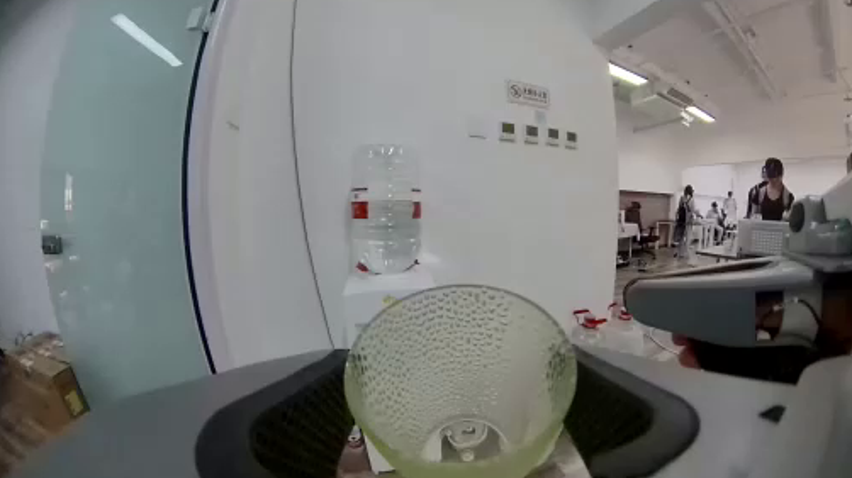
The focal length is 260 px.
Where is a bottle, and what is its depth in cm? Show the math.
Position in the image: (386, 199)
Endpoints: (386, 144), (386, 272)
Size in the image = 272 - 144 = 128 px
Real size ~ 43.7 cm
Distance = focal length * real size / size in the image = 260 * 43.7 / 128 = 88.8 cm
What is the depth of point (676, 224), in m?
4.667
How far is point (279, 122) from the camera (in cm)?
88.1
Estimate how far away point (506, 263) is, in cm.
125.0
